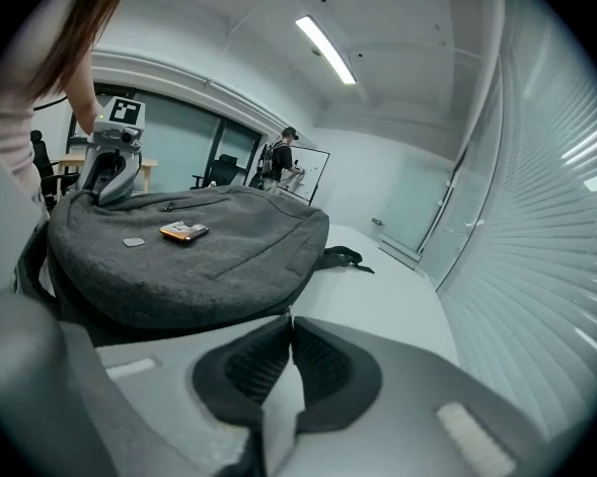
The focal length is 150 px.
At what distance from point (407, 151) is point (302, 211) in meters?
3.105

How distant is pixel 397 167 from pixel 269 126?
2.626m

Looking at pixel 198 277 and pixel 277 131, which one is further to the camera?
pixel 277 131

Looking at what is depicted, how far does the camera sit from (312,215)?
1.106ft

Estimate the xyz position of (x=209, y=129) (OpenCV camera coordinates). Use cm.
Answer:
(-168.5, -210.4, 229.9)

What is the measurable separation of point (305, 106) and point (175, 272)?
4272 mm

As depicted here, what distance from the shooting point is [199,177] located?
2268mm

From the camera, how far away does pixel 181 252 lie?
0.138 meters

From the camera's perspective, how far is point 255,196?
351mm

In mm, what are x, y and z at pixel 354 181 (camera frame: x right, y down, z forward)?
(1114, -1133, 2865)

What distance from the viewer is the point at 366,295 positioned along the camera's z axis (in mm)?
284

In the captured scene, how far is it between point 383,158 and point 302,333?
3.298 metres

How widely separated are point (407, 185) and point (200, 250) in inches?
120.15

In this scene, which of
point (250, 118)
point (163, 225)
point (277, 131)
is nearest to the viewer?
point (163, 225)

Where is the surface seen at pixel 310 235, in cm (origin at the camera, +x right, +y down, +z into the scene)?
(2.0, -0.5, 25.4)

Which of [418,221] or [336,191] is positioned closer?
[418,221]

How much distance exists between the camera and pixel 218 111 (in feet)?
6.796

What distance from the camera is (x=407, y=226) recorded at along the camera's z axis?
228.1cm

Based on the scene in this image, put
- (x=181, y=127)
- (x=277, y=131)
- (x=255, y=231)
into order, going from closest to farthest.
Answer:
(x=255, y=231)
(x=181, y=127)
(x=277, y=131)

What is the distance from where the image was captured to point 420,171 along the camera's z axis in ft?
6.942

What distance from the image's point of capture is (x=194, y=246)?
0.157 metres

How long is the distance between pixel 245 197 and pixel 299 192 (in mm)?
2658

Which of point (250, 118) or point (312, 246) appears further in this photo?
point (250, 118)
